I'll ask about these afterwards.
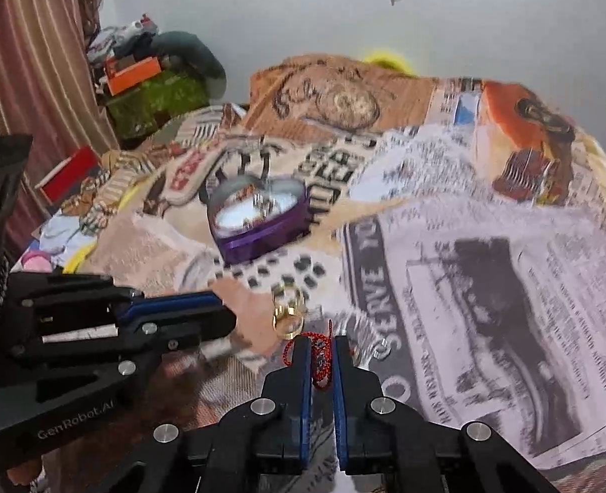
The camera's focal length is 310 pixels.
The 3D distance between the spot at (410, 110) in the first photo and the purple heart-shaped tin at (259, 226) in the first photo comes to 50.5 centimeters.
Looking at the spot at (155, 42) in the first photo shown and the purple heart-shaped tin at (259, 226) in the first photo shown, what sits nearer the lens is the purple heart-shaped tin at (259, 226) in the first photo shown.
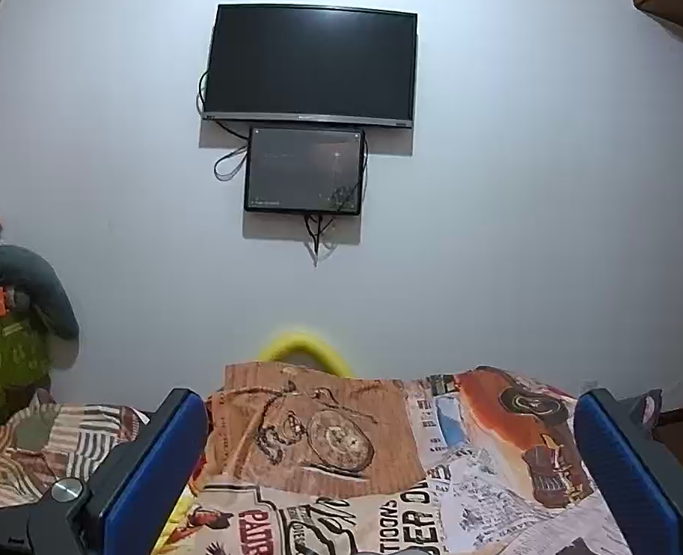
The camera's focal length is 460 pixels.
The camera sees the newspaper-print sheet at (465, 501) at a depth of 55.9 centimeters.
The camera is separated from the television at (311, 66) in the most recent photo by 146.4 centimeters.
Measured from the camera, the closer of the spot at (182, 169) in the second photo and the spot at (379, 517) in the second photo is the spot at (379, 517) in the second photo.
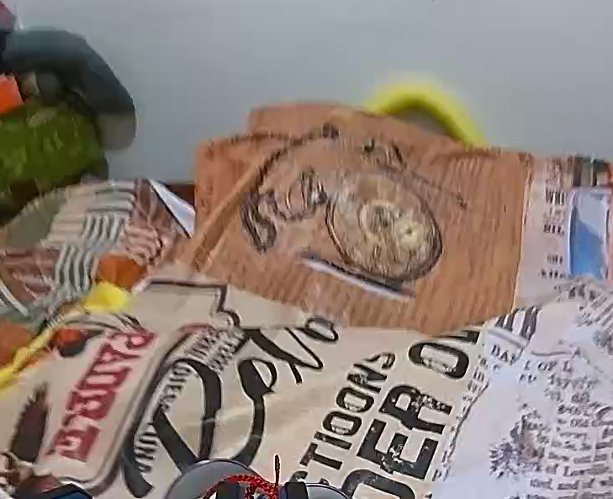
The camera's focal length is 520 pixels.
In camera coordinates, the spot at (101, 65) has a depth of 144.1 centimeters.
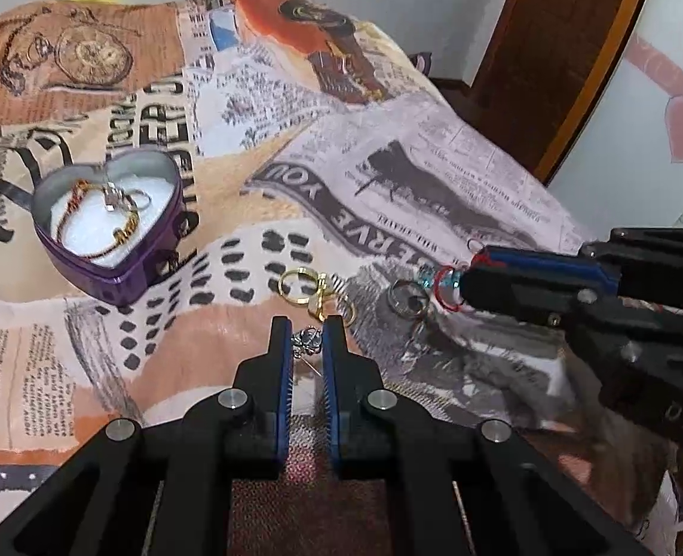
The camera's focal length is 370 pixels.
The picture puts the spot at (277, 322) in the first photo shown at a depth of 18.3 centimeters.
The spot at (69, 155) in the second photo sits 152.4 centimeters from the camera.
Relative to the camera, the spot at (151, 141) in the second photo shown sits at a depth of 154.0 centimeters.
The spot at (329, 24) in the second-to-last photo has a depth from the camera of 130.5 centimeters.
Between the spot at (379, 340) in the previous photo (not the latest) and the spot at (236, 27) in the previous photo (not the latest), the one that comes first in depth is the spot at (379, 340) in the previous photo (not the latest).
